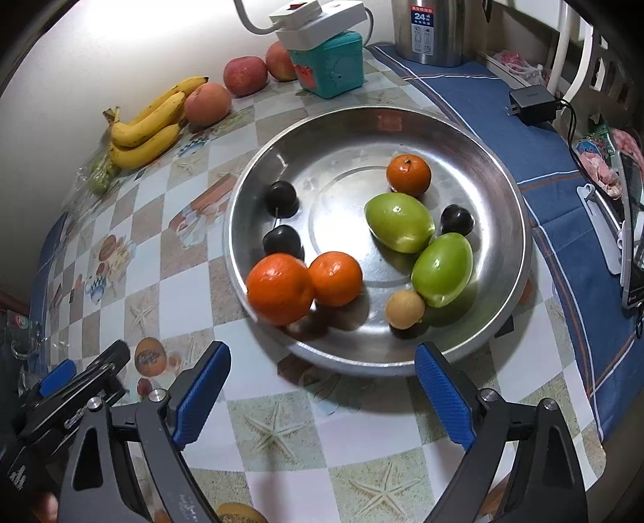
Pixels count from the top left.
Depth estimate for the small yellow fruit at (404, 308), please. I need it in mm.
142 mm
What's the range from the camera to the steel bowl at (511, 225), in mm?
140 mm
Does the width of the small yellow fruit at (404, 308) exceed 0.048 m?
no
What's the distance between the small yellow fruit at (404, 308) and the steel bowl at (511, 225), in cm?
10.8 cm
